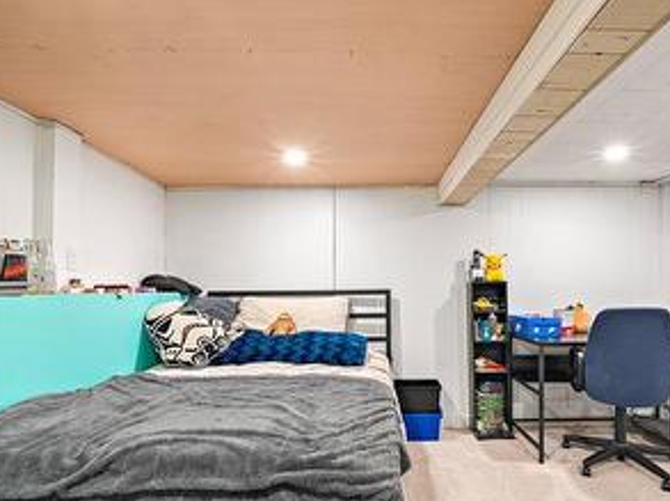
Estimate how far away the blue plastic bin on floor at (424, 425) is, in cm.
393.6
